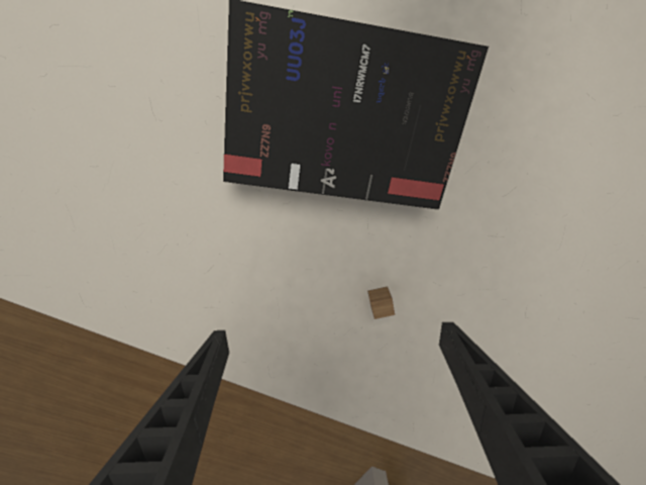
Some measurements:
### What distance is the book seen at (343,105) from the camera at? Tell me briefly.
I'd estimate 25.2 cm.

### Range to the cube seen at (381,302)? Tell me briefly.
I'd say 34.4 cm.

### whats closer to the camera the spot at (516,144) or the spot at (200,468)
Tell me briefly.
The spot at (516,144) is closer to the camera.

### Is the spot at (255,338) farther from the camera than the spot at (199,181)?
yes

### Does the gap between the lens and the spot at (472,184) exceed 13 cm?
yes

### How far does the camera sit from the spot at (339,62)? Tell me briefly.
About 24.0 cm.

### I need to know if the spot at (248,464) is closer than 100 cm to the camera.
no

### The spot at (200,468) is how far from the cube seen at (381,302)? Tell me briefly.
Just about 148.3 cm.

